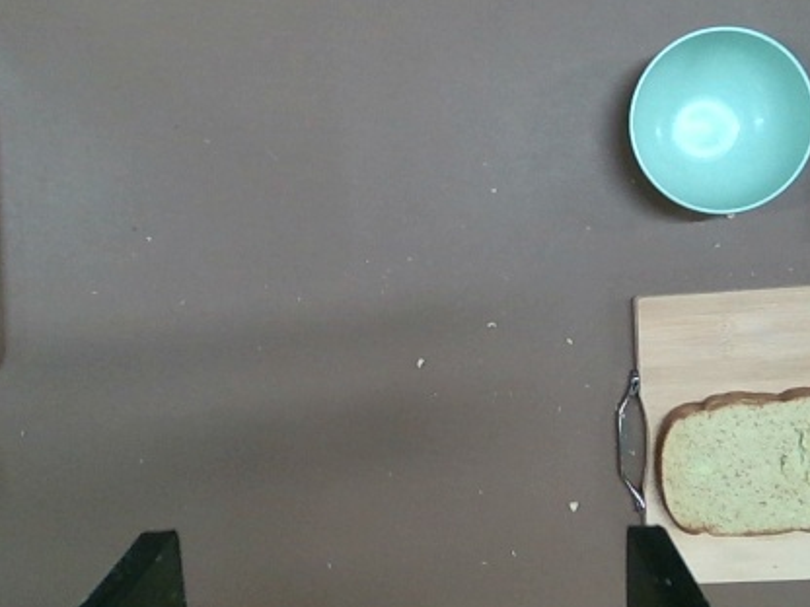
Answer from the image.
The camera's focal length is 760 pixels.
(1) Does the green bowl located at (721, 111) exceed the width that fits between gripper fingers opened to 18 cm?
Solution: Nope
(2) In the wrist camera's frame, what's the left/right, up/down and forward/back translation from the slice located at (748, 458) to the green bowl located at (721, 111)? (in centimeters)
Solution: 2.8 cm to the left, 27.1 cm up, 1.8 cm back
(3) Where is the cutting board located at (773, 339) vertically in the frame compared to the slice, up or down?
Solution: Up
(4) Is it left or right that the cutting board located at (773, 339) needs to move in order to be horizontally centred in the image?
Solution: Left
